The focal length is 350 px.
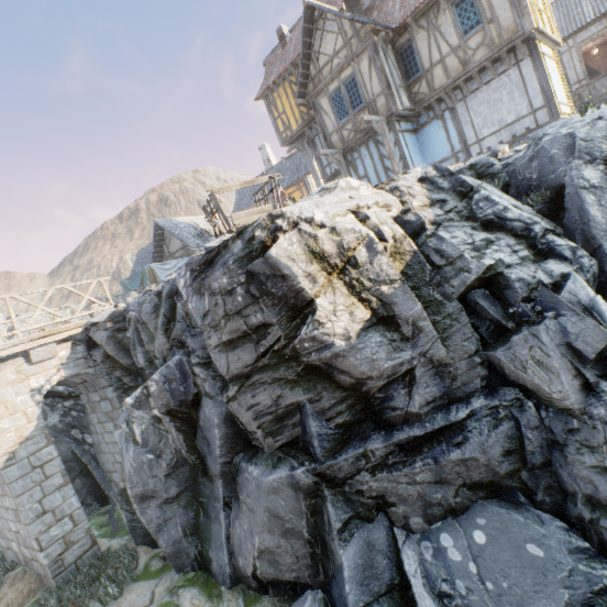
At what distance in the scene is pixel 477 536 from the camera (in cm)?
571

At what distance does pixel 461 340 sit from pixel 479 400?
1.08m

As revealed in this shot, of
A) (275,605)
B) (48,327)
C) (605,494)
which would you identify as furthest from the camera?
(48,327)

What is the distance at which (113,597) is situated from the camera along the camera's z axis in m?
7.96

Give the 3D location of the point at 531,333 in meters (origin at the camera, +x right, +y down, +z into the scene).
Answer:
(3.61, 0.48, 5.51)

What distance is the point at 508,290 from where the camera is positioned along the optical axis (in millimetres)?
5924

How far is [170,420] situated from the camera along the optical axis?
8.08m

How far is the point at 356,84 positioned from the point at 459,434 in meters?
14.9

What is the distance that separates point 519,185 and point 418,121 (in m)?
8.77

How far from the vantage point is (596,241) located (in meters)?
6.52

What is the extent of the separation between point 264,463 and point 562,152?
8836mm

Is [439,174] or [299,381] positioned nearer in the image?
[299,381]

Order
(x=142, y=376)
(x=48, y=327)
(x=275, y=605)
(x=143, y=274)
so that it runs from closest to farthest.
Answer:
(x=275, y=605), (x=142, y=376), (x=143, y=274), (x=48, y=327)

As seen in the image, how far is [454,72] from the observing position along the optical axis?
13401 millimetres

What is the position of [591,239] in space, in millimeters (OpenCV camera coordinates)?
(5460, -1218, 6608)

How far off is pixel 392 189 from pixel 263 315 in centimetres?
391

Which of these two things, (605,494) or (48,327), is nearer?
(605,494)

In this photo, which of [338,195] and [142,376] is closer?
[338,195]

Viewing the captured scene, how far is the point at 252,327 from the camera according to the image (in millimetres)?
6648

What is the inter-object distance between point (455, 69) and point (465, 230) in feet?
34.6

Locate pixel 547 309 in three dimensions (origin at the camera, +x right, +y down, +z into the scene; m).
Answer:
(4.00, 0.10, 5.72)

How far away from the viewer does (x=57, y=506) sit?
9207 mm

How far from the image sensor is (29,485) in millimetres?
8880
